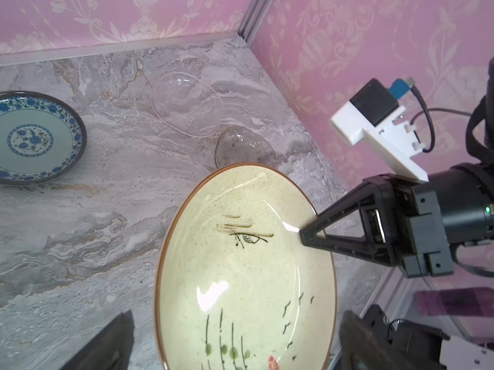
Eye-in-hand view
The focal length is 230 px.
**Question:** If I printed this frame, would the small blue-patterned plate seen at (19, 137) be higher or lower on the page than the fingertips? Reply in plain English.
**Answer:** In the frame, the small blue-patterned plate seen at (19, 137) appears higher than the fingertips.

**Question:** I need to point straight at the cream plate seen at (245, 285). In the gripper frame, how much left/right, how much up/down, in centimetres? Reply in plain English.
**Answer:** The alignment correction needed for the cream plate seen at (245, 285) in the gripper's frame is 1 centimetre to the right and 7 centimetres down.

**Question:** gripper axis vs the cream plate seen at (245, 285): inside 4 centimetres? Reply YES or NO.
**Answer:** NO

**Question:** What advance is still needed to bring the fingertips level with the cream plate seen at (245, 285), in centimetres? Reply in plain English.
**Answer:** Projected onto the approach axis, the distance from the fingertips to the cream plate seen at (245, 285) comes to 8 centimetres.

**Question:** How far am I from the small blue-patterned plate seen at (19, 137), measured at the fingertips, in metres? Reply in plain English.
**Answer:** The gap from the gripper tips to the small blue-patterned plate seen at (19, 137) is around 0.43 metres.

